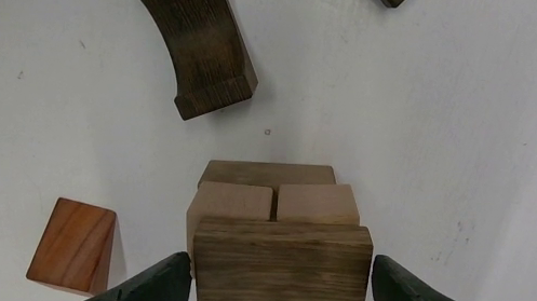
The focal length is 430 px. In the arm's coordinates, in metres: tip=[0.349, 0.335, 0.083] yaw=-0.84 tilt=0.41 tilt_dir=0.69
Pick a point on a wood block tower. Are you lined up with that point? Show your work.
Wood block tower: pixel (281, 268)
Going straight down, the gripper lands at: (279, 261)
Error right in the picture ≈ 0.001 m
Error up in the picture ≈ 0.002 m
Picture right, in the arm's axes = (cos(yaw), sin(yaw)) = (cos(-0.84), sin(-0.84)) = (0.667, -0.745)
Picture up, in the arm's axes = (-sin(yaw), cos(yaw)) = (0.745, 0.667)
Move = error right · picture right + error up · picture up = 0.001 · (0.667, -0.745) + 0.002 · (0.745, 0.667) = (0.002, 0.001) m
Goal = tip + move = (0.349, 0.335) + (0.002, 0.001) = (0.351, 0.336) m
Distance to move = √(0.002² + 0.001²) = 0.002 m
Lined up (within 0.02 m)? 0.002 < 0.02, so yes
